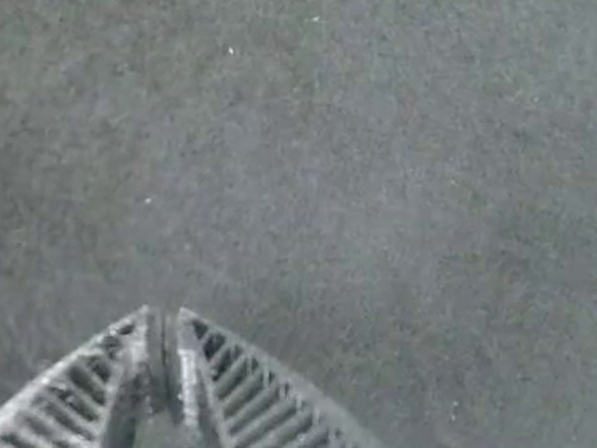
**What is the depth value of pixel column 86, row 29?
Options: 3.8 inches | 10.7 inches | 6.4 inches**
6.4 inches

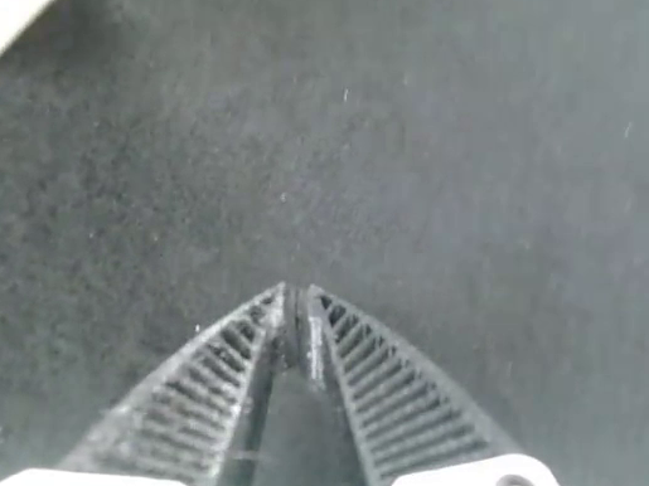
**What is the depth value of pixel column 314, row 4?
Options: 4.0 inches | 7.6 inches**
7.6 inches

